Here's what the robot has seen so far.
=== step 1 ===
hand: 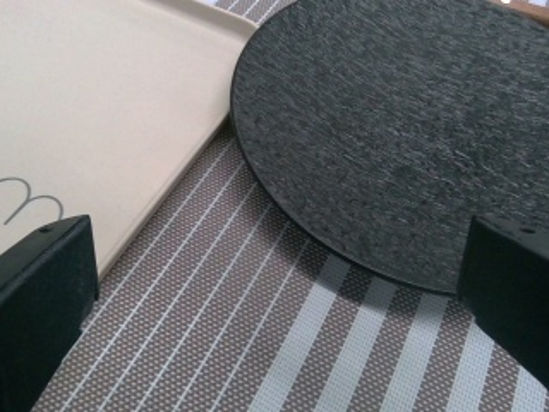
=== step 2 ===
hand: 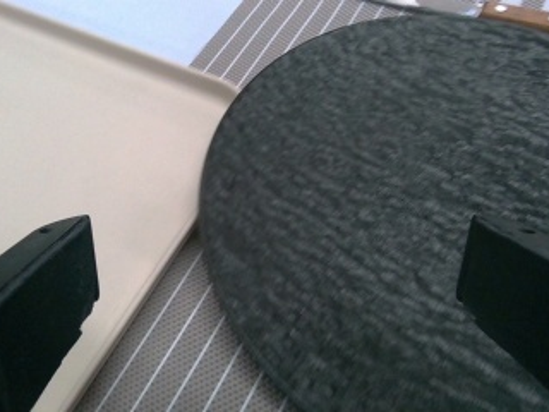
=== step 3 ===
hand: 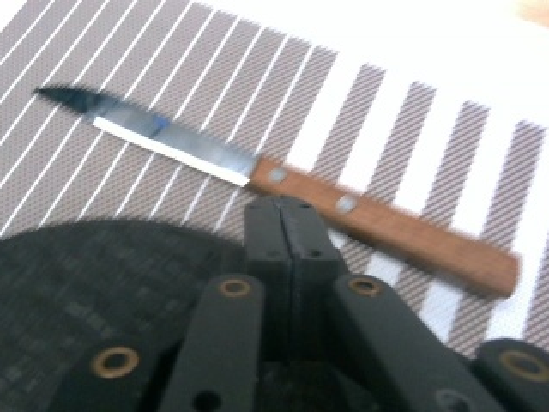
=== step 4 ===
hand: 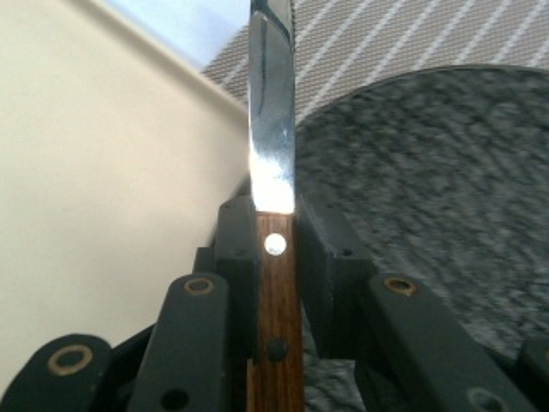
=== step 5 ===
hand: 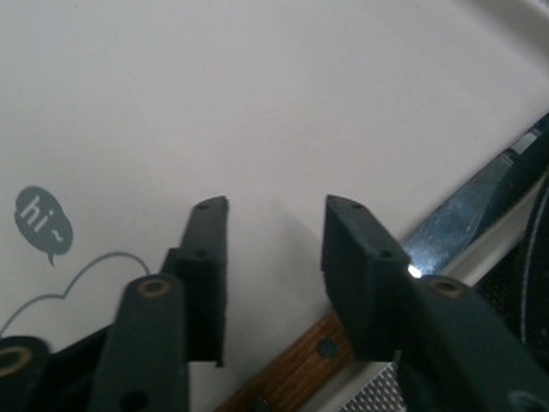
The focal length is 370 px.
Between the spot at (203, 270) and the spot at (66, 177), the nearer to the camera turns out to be the spot at (203, 270).
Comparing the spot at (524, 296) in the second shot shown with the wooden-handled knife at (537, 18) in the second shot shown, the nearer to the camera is the spot at (524, 296) in the second shot shown.
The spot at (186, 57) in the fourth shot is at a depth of 17 centimeters.
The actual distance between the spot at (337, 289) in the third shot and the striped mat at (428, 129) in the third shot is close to 11 centimeters.
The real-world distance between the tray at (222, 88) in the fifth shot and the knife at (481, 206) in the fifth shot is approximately 10 centimeters.
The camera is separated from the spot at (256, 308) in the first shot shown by 17 centimeters.
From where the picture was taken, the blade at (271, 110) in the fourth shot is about 10 centimeters away.
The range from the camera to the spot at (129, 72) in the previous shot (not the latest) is 17 centimeters.
